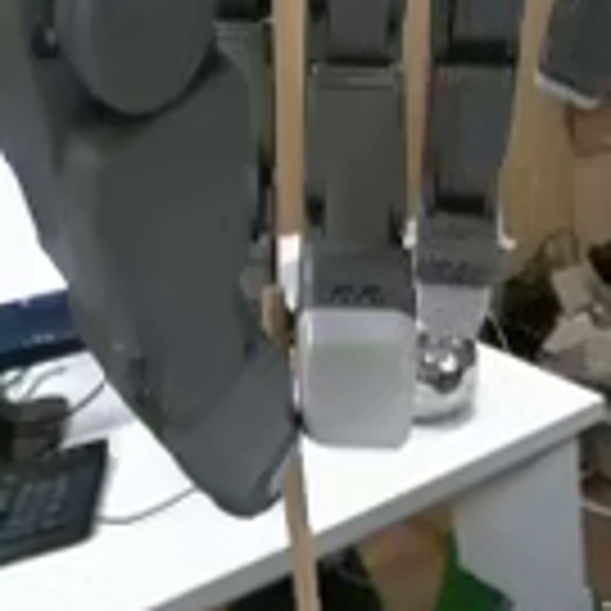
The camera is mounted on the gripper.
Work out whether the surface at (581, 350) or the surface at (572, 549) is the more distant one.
the surface at (581, 350)
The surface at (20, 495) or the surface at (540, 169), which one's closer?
the surface at (20, 495)
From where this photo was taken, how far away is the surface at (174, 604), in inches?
20.2 in
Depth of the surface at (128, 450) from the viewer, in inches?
29.6 in
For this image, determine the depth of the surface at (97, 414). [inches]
33.7 in
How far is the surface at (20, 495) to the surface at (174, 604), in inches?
9.7 in
